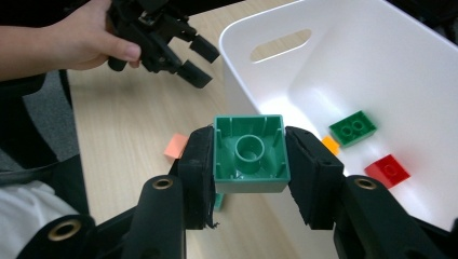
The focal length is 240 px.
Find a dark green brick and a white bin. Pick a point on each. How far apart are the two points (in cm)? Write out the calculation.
Dark green brick: pixel (352, 128), depth ≈ 29.7 cm
White bin: pixel (281, 55), depth ≈ 28.5 cm
Offset in the image plane ≈ 12.9 cm
Depth offset = 29.7 - 28.5 = 1.2 cm
Total distance = √(offset in the image plane² + depth offset²) = √(12.9² + 1.2²) = 13.0 cm
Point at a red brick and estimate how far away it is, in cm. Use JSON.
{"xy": [387, 168], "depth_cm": 27.2}
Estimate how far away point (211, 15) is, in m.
0.470
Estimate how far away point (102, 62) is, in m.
0.302
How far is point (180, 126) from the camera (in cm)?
33.5
